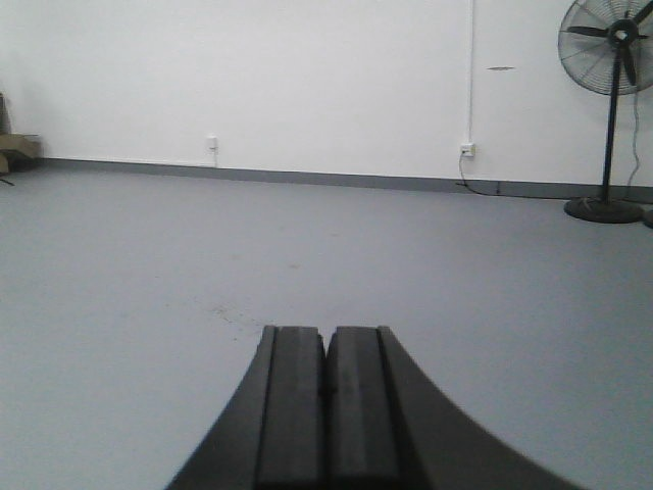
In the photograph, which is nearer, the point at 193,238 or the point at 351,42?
the point at 193,238

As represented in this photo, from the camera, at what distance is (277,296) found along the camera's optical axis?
6.999ft

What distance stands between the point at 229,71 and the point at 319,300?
7.883 feet

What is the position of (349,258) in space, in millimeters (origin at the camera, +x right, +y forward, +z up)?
(95, 2470, -151)

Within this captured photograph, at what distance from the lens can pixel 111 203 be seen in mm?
3670

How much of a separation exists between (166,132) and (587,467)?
3895 millimetres

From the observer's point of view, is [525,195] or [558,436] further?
[525,195]

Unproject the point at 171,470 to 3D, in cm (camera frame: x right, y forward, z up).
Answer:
(-39.3, 127.1, -60.2)

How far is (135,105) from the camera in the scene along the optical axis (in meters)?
4.330

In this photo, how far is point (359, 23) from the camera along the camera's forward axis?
3311 millimetres

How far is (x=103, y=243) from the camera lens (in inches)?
113.72

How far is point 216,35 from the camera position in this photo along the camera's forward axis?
12.382 ft

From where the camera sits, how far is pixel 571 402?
1431mm

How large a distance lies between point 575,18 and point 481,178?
102.7 cm

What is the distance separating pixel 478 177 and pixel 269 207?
137.3 centimetres

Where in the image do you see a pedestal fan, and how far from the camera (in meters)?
(609, 112), 2.760 meters

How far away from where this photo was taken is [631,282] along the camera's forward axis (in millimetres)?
2076

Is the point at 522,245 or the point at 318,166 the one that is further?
the point at 318,166
